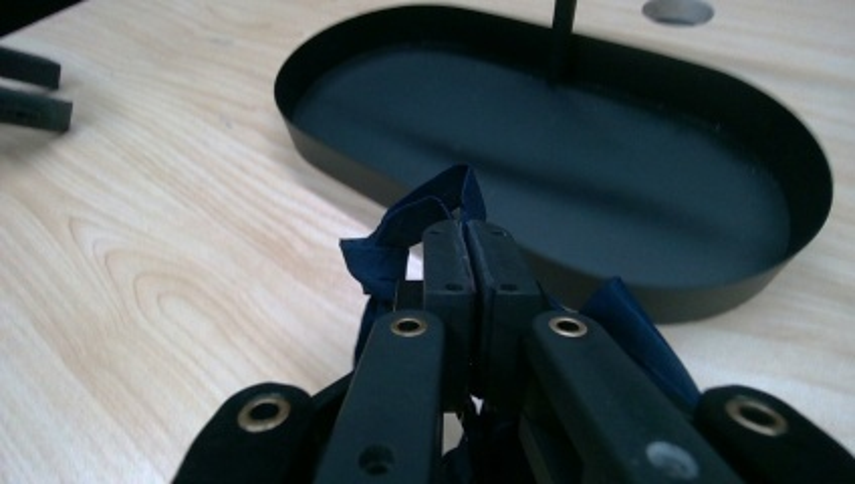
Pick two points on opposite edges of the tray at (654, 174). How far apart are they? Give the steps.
Physical size ≈ 29.7 cm
Edges: (328, 29), (788, 259)
Size in pixels = √((788 − 328)² + (259 − 29)²) = 514 px
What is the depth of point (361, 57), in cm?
32.6
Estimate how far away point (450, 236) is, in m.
0.105
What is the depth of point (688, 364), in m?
0.167
